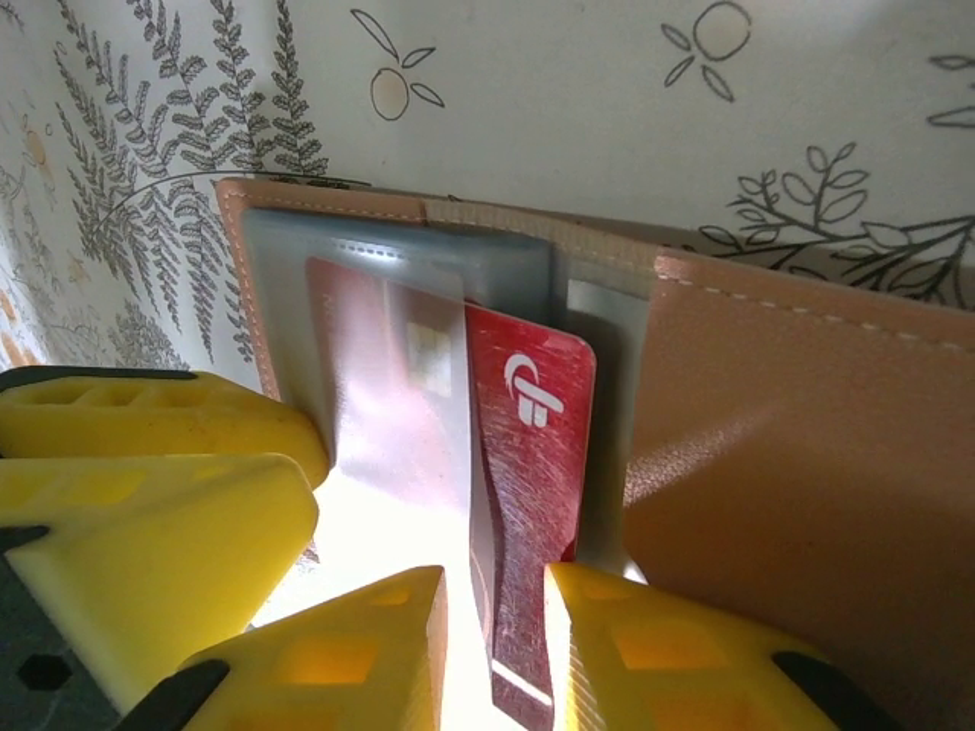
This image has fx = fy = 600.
- Hit the card holder at (783, 468) from its right side, as seen in the image: would it move toward the picture's middle?
[A] yes [B] no
- [A] yes
- Sweeping your eyes across from the right edge, would the card holder at (783, 468) be seen before or after the midpoint?
[A] after [B] before
- [B] before
